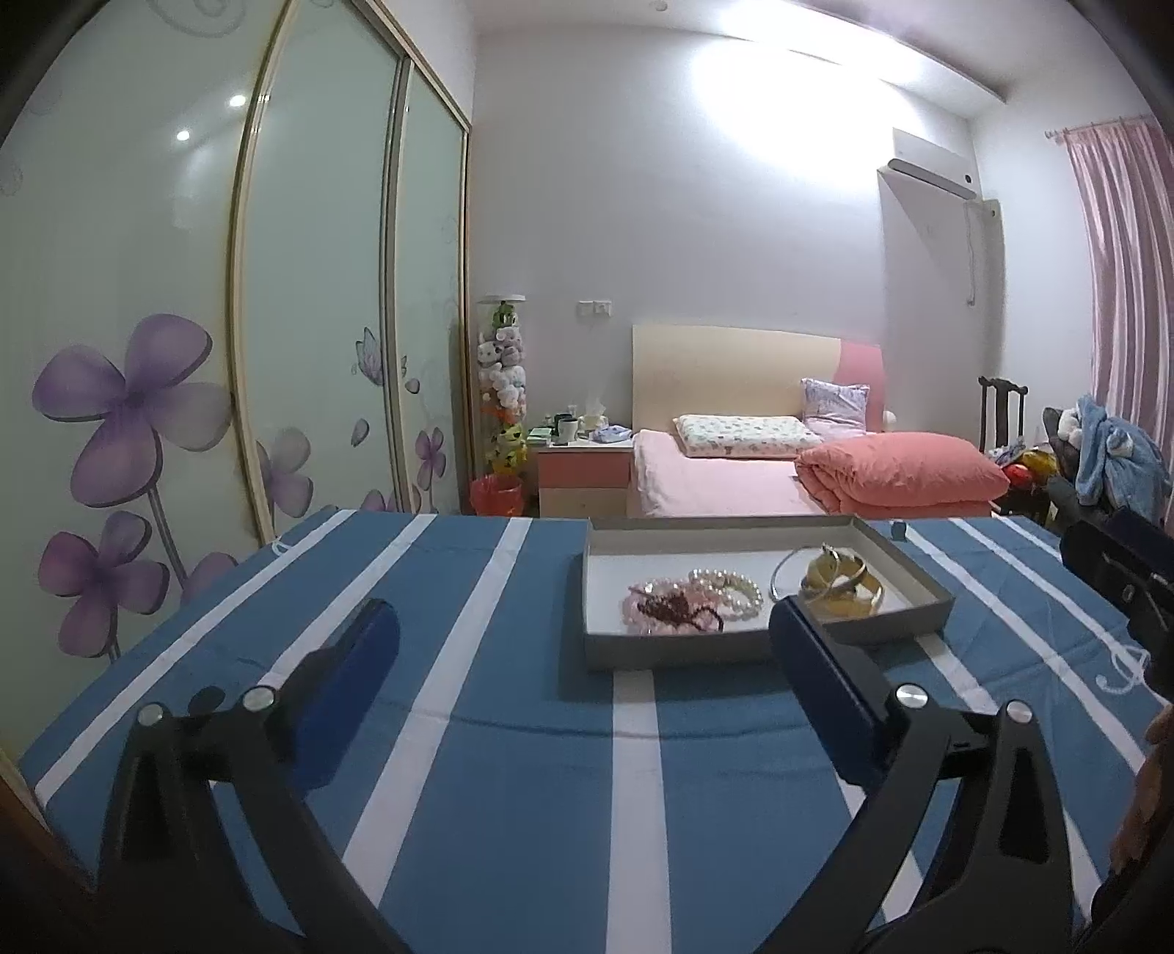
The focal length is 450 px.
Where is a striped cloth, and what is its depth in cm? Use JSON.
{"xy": [514, 808], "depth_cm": 18.8}
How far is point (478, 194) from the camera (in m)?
2.077
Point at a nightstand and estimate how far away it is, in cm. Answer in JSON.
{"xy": [584, 478], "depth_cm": 212.2}
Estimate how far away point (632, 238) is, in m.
2.123
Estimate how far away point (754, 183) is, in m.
1.974
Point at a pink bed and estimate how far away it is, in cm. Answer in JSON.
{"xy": [771, 478], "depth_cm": 166.5}
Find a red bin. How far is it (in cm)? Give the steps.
Location: (497, 496)
Edges: (469, 495), (522, 495)
Size in pixels = 522 - 469 = 53 px
Physical size: about 24.8 cm
Distance from the camera = focal length * physical size / size in pixels = 450 * 24.8 / 53 = 210.6 cm
